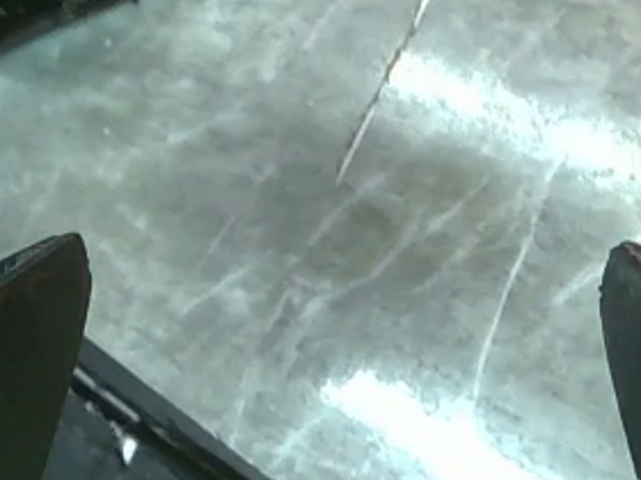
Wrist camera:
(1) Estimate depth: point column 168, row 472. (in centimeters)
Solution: Approx. 36.0 centimeters
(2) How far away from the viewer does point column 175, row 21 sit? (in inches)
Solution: Approx. 16.0 inches
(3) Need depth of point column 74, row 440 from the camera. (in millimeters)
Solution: Approx. 387 millimeters
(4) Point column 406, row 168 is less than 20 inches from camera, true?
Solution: Yes
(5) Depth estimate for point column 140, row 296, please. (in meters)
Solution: Approx. 0.385 meters
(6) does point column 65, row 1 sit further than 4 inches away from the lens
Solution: Yes
